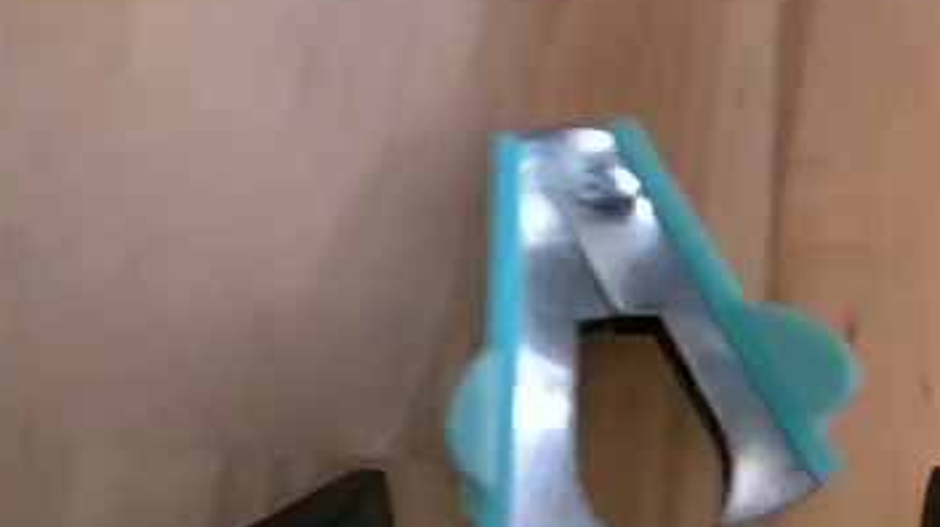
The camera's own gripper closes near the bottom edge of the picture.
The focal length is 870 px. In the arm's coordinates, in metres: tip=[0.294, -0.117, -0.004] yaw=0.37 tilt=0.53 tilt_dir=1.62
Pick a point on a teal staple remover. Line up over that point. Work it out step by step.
Teal staple remover: at (605, 256)
Going straight down, the gripper lands at: (647, 499)
Gap right in the picture ≈ -0.010 m
Gap up in the picture ≈ 0.031 m
Picture right, in the arm's axes = (cos(yaw), sin(yaw)) = (cos(0.37), sin(0.37)) = (0.932, 0.362)
Picture up, in the arm's axes = (-sin(yaw), cos(yaw)) = (-0.362, 0.932)
Move = gap right × picture right + gap up × picture up = -0.010 × (0.932, 0.362) + 0.031 × (-0.362, 0.932) = (-0.021, 0.025) m
New position = tip + move = (0.294, -0.117) + (-0.021, 0.025) = (0.273, -0.092) m
Distance to move = √((-0.021)² + 0.025²) = 0.033 m
Already lined up (within 0.02 m)? 0.033 ≥ 0.02, so no
